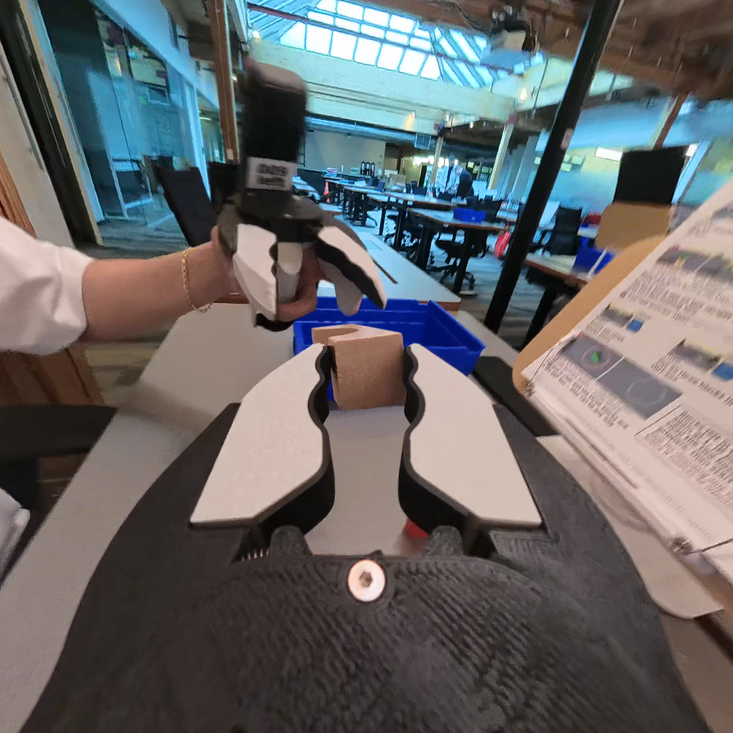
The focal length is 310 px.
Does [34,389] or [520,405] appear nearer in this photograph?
[520,405]

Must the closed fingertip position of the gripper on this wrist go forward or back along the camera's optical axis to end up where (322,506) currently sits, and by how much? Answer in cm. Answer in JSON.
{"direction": "back", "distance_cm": 7.0}

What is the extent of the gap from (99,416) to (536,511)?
571 millimetres

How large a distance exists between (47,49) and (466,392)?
551.6cm

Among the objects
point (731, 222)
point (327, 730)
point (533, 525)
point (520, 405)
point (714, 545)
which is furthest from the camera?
point (520, 405)

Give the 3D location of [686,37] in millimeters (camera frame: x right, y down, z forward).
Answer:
(4330, -4454, 4160)

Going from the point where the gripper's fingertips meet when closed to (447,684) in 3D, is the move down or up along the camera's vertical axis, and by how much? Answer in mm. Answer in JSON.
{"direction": "down", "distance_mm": 49}

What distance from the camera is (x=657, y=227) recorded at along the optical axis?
1.415 m

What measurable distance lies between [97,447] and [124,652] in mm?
430

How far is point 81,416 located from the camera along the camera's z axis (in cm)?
44.1

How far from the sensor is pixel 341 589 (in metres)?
0.049

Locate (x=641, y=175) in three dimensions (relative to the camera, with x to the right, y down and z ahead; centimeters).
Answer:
(127.2, -88.5, 142.4)

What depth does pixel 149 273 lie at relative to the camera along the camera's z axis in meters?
0.331

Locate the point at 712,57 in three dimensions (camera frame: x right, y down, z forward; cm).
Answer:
(510.0, -454.4, 452.7)

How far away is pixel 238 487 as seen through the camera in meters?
0.069

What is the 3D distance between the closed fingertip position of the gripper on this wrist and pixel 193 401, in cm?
40.0

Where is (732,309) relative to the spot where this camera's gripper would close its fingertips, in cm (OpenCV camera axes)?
(32.8, -4.4, 13.1)

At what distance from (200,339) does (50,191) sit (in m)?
3.865

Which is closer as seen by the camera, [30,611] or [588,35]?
[30,611]

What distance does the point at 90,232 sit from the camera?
11.719 feet

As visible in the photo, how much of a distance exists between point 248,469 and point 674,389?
0.379m

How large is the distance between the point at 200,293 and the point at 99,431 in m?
0.271

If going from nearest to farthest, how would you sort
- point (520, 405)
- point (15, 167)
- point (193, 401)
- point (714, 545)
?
1. point (714, 545)
2. point (193, 401)
3. point (520, 405)
4. point (15, 167)

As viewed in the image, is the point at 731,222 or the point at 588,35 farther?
the point at 588,35

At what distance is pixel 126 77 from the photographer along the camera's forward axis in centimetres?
419.6

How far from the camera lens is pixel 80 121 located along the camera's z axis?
12.076 ft

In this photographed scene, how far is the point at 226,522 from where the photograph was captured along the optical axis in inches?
2.45
